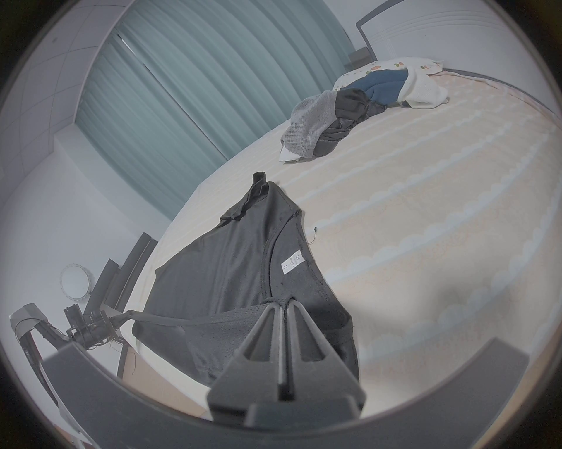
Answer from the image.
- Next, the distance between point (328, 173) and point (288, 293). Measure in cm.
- Around 21.9 centimeters
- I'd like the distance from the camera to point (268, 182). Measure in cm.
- Around 31.6 centimeters
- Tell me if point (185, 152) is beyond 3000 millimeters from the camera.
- No
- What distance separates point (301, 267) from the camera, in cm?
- Around 17.5 centimeters
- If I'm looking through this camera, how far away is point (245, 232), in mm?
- Around 284 millimeters
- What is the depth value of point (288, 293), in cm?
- Around 16.4 centimeters
